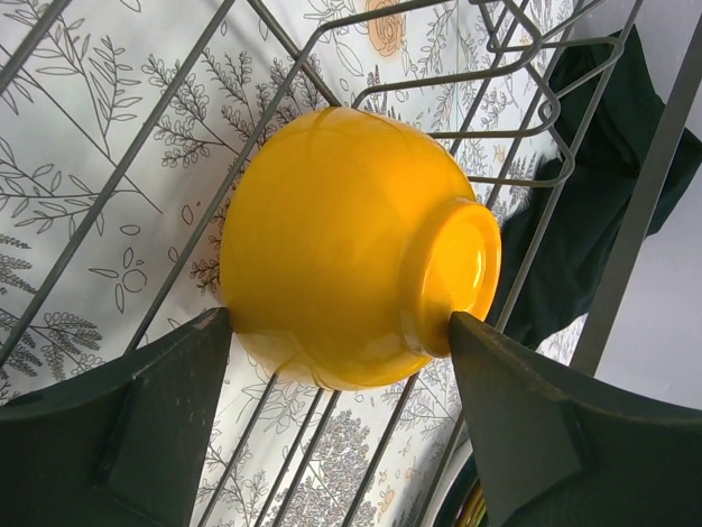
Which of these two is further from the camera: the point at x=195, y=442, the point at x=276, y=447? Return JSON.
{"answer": "point at x=276, y=447"}

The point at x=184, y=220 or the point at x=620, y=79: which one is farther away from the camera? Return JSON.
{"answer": "point at x=620, y=79"}

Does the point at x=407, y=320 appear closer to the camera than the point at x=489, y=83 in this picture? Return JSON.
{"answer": true}

